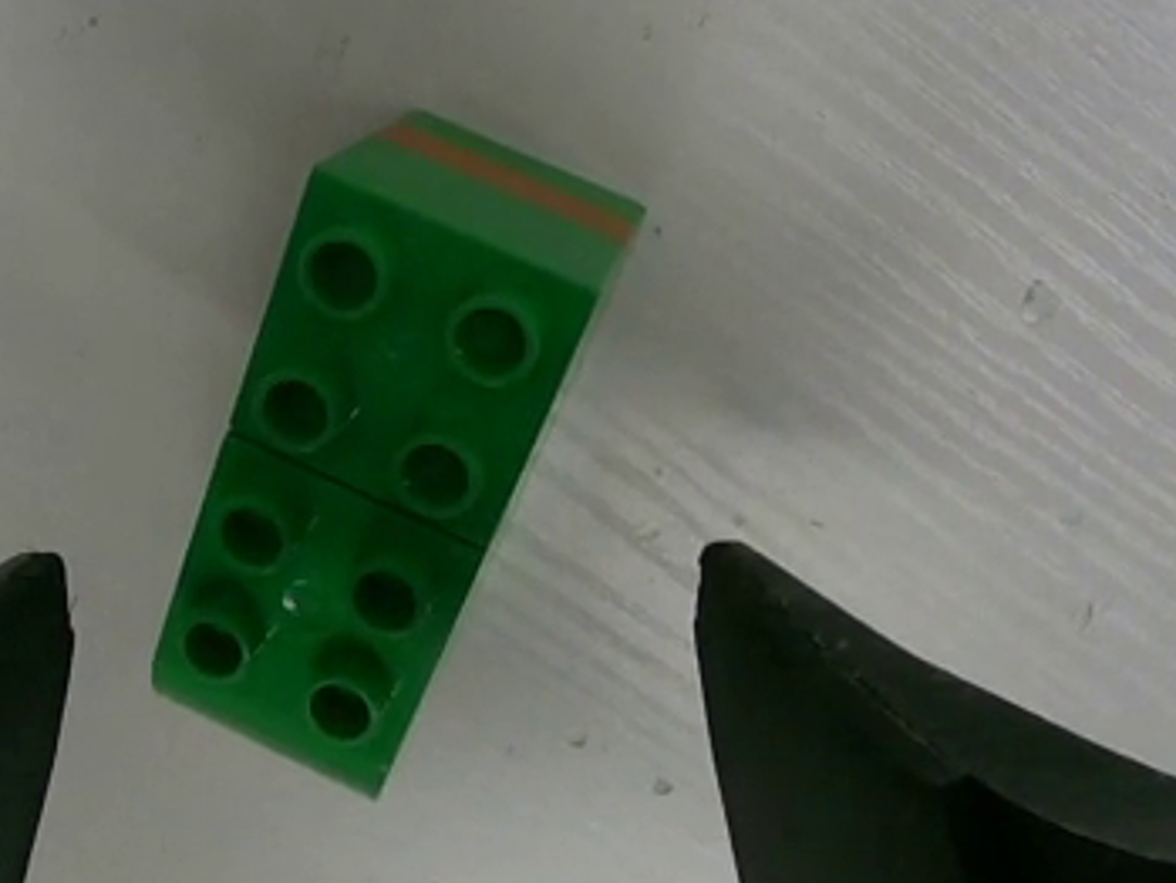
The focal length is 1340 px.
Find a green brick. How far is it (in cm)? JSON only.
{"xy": [321, 601], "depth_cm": 14.9}
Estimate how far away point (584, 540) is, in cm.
18.0
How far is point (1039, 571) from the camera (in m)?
0.17
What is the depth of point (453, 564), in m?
0.14
